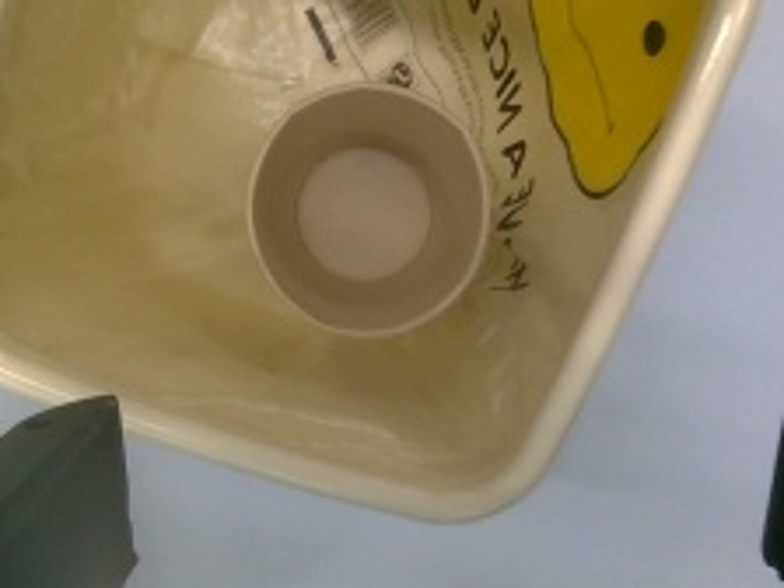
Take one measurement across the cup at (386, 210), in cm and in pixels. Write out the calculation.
Actual size ≈ 8.7 cm
Edges: (250, 210), (488, 210)
Apparent size = 488 - 250 = 238 px
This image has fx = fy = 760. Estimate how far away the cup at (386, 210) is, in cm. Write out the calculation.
Depth = focal length · actual size / apparent size = 760 · 8.7 / 238 = 27.8 cm
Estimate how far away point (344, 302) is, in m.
0.30
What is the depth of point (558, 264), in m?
0.22
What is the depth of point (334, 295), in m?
0.30
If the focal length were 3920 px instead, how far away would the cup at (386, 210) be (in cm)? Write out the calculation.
Depth = focal length · actual size / apparent size = 3920 · 8.7 / 238 = 143.3 cm
